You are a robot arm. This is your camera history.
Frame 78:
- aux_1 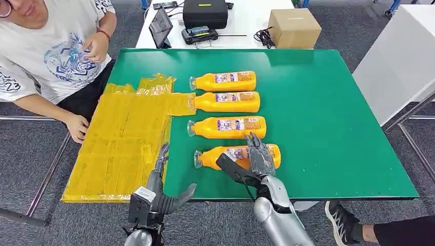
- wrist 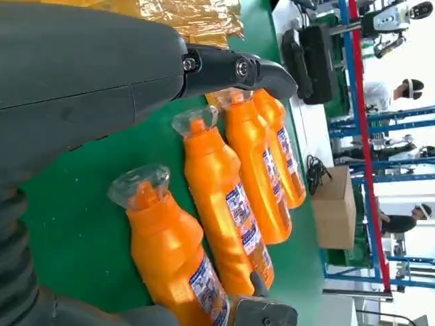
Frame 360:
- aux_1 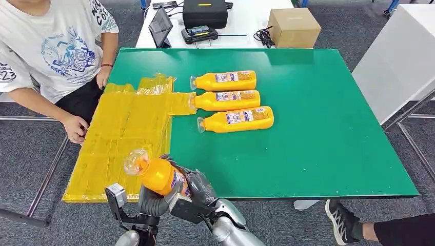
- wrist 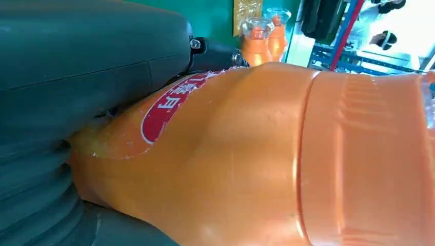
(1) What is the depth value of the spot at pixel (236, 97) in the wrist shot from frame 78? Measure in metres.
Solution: 0.437
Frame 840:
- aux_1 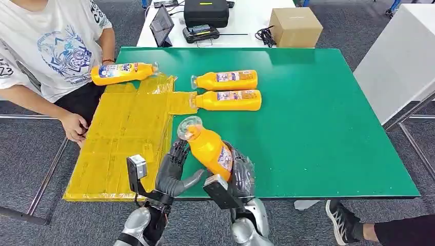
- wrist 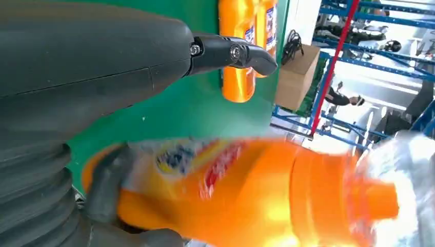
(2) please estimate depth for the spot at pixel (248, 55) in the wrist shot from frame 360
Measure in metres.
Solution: 0.424
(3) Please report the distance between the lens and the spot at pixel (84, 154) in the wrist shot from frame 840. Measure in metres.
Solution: 0.275
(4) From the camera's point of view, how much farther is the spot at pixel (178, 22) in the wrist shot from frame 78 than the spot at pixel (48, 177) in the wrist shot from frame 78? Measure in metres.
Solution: 0.138
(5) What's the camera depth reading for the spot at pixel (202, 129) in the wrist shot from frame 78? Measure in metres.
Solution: 0.357
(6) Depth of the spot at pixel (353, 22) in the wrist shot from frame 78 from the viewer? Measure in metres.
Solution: 1.400
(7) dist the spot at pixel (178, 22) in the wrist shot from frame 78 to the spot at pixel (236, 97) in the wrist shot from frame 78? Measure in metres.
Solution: 0.131
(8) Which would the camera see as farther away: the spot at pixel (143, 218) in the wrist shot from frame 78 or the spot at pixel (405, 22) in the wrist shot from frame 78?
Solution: spot at pixel (405, 22) in the wrist shot from frame 78
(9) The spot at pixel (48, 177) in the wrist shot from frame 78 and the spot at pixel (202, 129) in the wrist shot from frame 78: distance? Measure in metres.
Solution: 0.176
